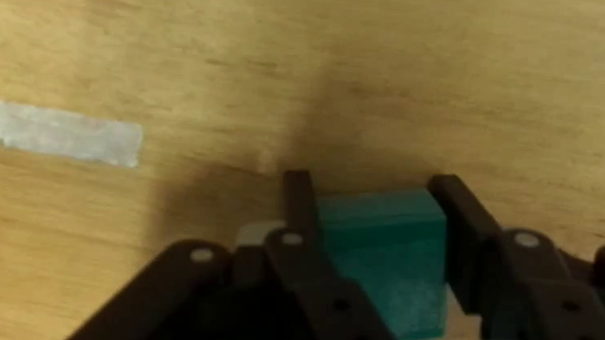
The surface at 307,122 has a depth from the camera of 0.160 meters.
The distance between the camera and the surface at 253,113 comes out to 0.159 meters.
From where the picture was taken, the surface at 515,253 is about 0.126 meters away.
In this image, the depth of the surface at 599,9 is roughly 0.156 meters.
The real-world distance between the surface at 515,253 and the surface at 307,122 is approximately 0.063 meters.
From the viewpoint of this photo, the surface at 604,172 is 0.169 meters away.
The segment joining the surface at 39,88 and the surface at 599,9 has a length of 0.146 meters.
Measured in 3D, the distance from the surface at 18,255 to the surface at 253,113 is 0.080 meters.
